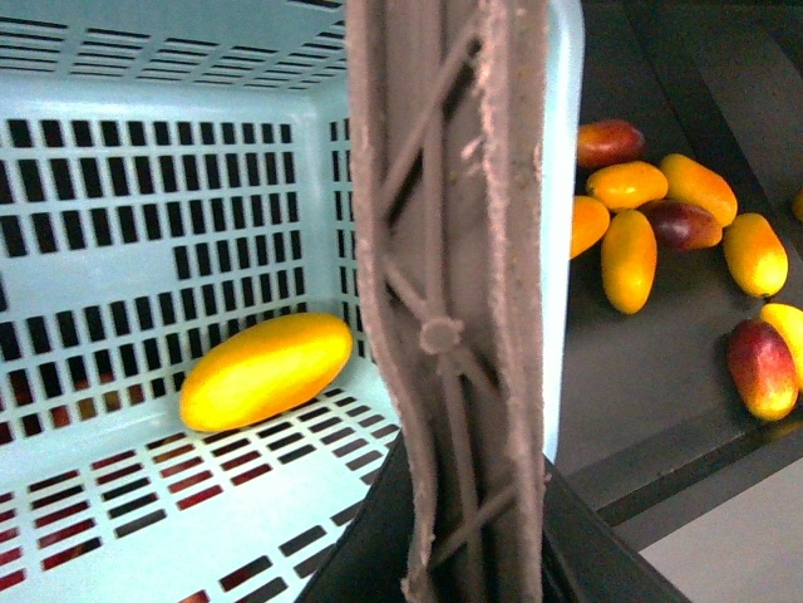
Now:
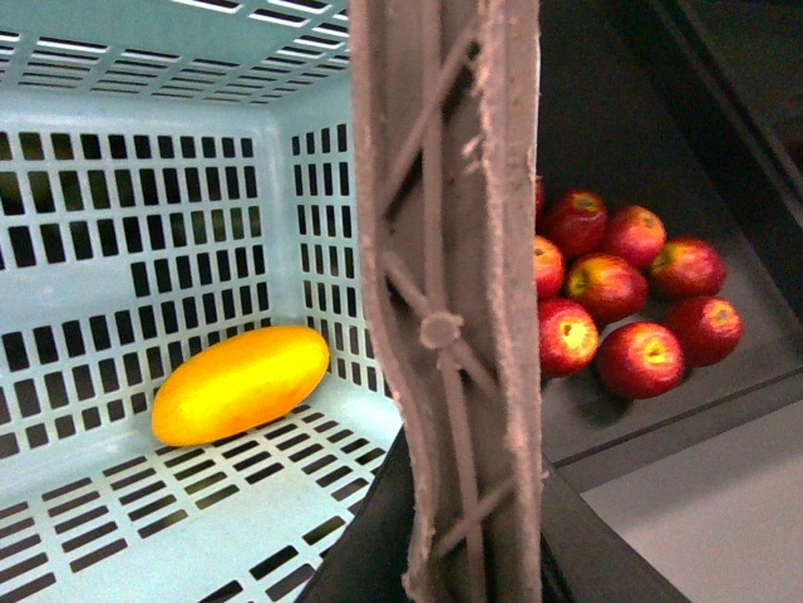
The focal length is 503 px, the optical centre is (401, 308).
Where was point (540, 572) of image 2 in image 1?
on the gripper
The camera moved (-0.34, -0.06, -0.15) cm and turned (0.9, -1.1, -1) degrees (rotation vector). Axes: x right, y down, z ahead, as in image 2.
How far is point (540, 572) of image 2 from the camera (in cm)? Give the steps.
Same point in image 1: it moves with the camera, so can't triangulate
Estimated depth ≈ 6.4 cm
